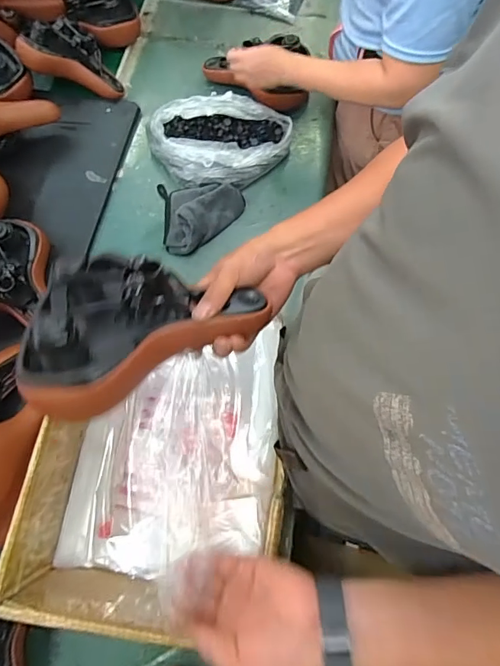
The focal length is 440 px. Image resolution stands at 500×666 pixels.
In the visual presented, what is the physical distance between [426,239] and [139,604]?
0.559 m

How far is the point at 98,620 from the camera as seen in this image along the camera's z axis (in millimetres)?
526

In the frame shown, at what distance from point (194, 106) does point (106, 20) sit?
357mm

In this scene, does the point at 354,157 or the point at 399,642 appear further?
the point at 354,157

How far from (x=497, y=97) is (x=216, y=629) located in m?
0.454

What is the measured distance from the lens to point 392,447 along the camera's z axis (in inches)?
11.68

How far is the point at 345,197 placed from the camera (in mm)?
473

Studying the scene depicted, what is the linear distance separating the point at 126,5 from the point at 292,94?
0.475 m

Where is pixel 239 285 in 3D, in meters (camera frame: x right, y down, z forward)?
(-0.012, -0.056, 0.462)

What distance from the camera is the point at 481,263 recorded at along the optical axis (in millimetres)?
218

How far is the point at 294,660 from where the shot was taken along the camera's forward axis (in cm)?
39.0

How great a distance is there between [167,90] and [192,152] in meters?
0.249

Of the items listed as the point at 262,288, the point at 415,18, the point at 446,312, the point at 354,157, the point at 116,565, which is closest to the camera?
the point at 446,312

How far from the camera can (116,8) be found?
35.60 inches

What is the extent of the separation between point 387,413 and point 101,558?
1.838ft

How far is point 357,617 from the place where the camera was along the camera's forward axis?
15.63 inches

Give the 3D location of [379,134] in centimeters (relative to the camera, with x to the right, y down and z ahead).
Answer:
(27.6, -43.1, 87.9)

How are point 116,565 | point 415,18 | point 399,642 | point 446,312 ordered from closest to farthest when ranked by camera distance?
point 446,312, point 399,642, point 415,18, point 116,565

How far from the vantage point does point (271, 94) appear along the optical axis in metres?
0.876

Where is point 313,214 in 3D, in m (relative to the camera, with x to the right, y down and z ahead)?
(0.071, -0.138, 0.478)

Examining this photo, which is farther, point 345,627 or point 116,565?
point 116,565

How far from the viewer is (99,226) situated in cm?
84.6
